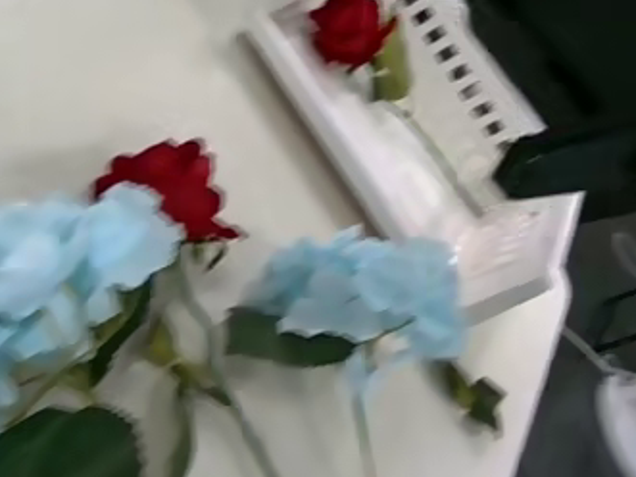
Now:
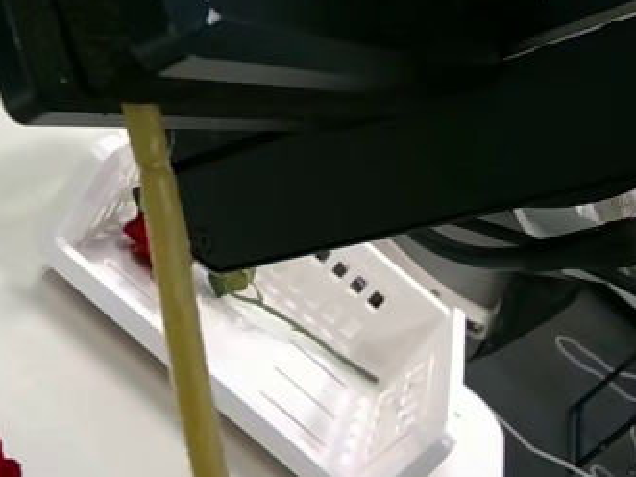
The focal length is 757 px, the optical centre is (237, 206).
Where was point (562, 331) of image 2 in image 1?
[626, 230]
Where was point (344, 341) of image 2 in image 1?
[466, 172]
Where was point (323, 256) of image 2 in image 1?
[473, 92]
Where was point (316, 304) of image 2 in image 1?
[449, 132]
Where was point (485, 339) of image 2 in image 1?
hidden
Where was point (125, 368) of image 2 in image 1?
[290, 140]
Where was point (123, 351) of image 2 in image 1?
[291, 124]
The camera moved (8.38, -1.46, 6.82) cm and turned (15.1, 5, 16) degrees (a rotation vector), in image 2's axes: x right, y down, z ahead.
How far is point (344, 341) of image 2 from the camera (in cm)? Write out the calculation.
Same point in image 1: (466, 172)
Lens distortion: small
Without the rotation = (466, 172) rotated by (-15.1, -5, -16) degrees = (408, 317)
Shift in x = 408 − 344 = 64 px
Pixels from centre = 408 − 237 = 171 px
Depth = (focal length × move right − pixels from centre × move ahead) ÷ shift = (757 × 8.38 − 171 × 6.82) ÷ 64 = (6343.66 − 1166.22) ÷ 64 = 5177.44 ÷ 64 = 80.9 cm
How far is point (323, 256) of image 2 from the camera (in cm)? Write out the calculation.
Same point in image 1: (473, 92)
Lens distortion: small
Without the rotation = (473, 92) rotated by (-15.1, -5, -16) degrees = (388, 241)
Shift in x = 388 − 323 = 65 px
Pixels from centre = 388 − 237 = 151 px
Depth = (focal length × move right − pixels from centre × move ahead) ÷ shift = (757 × 8.38 − 151 × 6.82) ÷ 65 = (6343.66 − 1029.82) ÷ 65 = 5313.84 ÷ 65 = 81.8 cm
